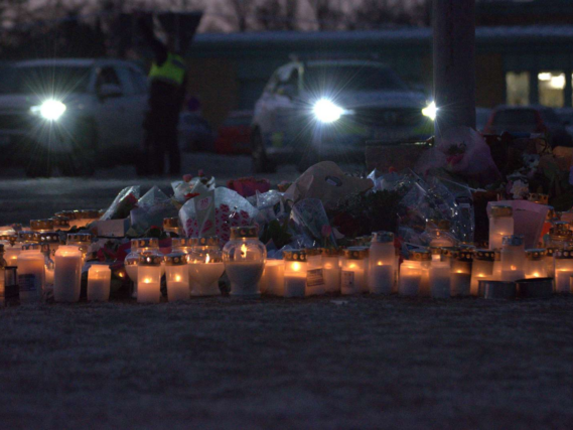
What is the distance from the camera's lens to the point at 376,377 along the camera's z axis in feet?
24.5

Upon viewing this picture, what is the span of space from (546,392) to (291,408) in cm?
94

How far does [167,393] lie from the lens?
7.13m

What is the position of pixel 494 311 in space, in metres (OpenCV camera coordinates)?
(1.02, 0.47, 10.04)

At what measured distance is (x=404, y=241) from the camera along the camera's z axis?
12878 mm

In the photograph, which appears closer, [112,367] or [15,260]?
[112,367]

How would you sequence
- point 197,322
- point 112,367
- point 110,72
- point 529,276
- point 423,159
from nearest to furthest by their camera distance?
point 112,367, point 197,322, point 529,276, point 423,159, point 110,72

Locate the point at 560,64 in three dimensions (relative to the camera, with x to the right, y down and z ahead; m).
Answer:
(10.02, -5.49, 75.24)

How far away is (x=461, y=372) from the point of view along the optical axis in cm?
761

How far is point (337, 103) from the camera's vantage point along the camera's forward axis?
30.1 metres

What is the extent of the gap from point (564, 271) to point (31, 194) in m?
15.6

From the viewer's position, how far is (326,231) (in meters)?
11.7

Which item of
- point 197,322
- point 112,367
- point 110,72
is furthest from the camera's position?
point 110,72

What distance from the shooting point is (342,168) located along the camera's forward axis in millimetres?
27698

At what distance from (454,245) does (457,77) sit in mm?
4846

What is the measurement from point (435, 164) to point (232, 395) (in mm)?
8164

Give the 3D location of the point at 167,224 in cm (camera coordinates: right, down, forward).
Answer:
(-72, 5, 1246)

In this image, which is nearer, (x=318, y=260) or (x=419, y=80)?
(x=318, y=260)

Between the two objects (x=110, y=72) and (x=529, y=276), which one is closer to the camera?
(x=529, y=276)

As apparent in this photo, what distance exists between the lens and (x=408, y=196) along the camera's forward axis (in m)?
13.6

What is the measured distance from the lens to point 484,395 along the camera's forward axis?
276 inches

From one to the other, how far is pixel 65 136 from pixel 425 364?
2544cm

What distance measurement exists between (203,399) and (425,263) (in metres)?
4.40
